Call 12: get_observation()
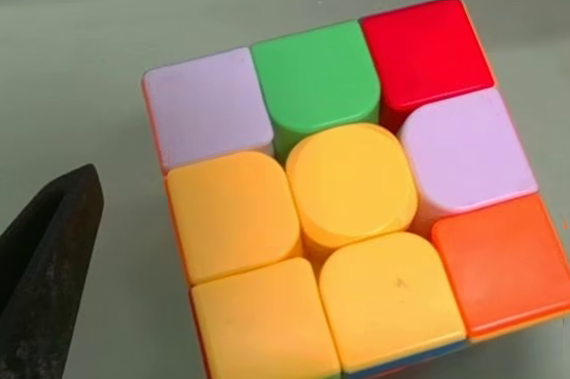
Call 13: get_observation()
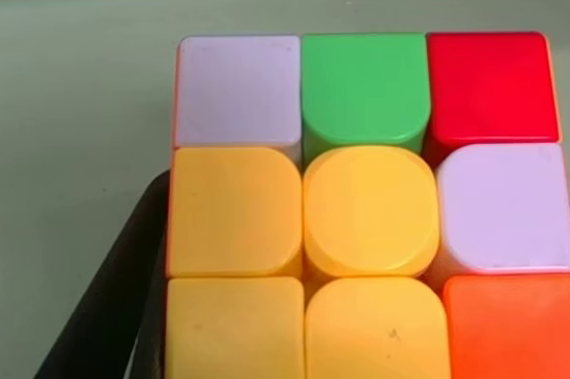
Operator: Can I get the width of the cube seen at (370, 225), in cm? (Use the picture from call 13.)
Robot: 2.0 centimeters
